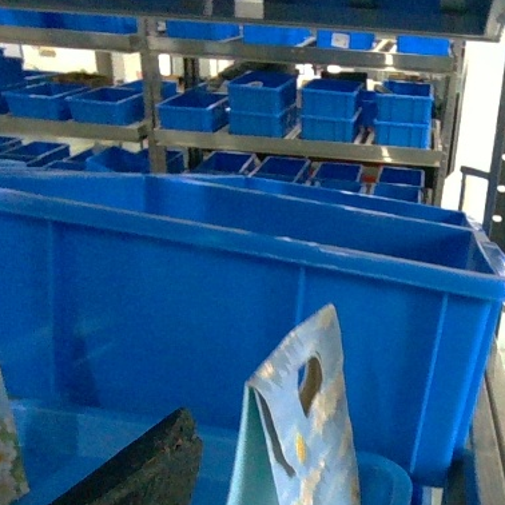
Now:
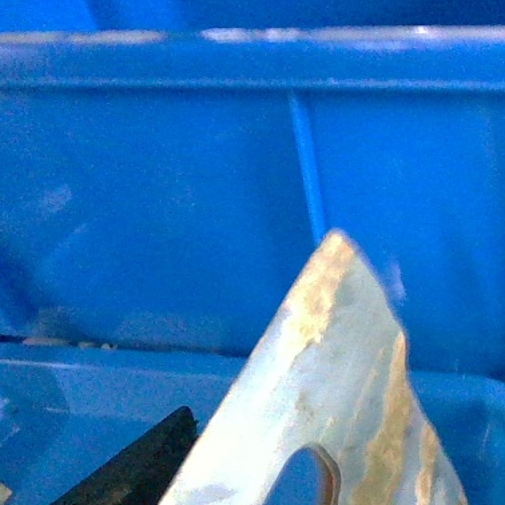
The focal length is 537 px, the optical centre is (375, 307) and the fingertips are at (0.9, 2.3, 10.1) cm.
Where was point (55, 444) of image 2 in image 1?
[54, 476]
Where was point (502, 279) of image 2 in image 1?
[393, 393]
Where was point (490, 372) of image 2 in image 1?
[381, 456]
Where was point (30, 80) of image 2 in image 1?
[151, 234]
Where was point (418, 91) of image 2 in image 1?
[361, 278]
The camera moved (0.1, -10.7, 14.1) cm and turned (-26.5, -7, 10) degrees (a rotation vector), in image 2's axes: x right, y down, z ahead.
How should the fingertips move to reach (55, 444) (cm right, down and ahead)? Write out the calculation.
Same point in image 1: (54, 476)
Lens distortion: small
Corrected for the turn = (54, 476) rotated by (26.5, 7, -10) degrees = (161, 262)
Parallax in y = 262 - 444 = -182 px
Pixels from centre = 262 - 307 = -45 px
Depth = (focal length * move down - pixels from centre * move ahead) / parallax = (537 * (-10.7) - (-45) * 14.1) / (-182) = (-5745.9 - (-634.5)) / (-182) = -5111.4 / (-182) = 28.1 cm
Right of the camera ≈ -16.9 cm
Down from the camera ≈ 7.3 cm
From the fingertips = (right, down, depth) - fingertips = (-16.9, 7.3, 28.1) - (0.9, 2.3, 10.1) = (-17.8, 5.0, 18.0) cm
If I closed now, would that point be between the fingertips? no
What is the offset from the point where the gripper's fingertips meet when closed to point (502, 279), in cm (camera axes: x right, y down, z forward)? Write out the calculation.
Same point in image 1: (393, 393)
Lens distortion: small
Corrected for the turn = (393, 393) rotated by (26.5, 7, -10) degrees = (455, 128)
Parallax in y = 128 - 279 = -151 px
Pixels from centre = 128 - 307 = -179 px
Depth = (focal length * move down - pixels from centre * move ahead) / parallax = (537 * (-10.7) - (-179) * 14.1) / (-151) = (-5745.9 - (-2523.9)) / (-151) = -3222 / (-151) = 21.3 cm
Right of the camera = (x - centre x) * depth / focal length = (502 - 375) * 21.3 / 537 = 5.0 cm
Down from the camera = (y - centre y) * depth / focal length = (279 - 307) * 21.3 / 537 = -1.1 cm
From the fingertips = (right, down, depth) - fingertips = (5.0, -1.1, 21.3) - (0.9, 2.3, 10.1) = (4.1, -3.4, 11.2) cm
If I closed now, would that point be between the fingertips? no
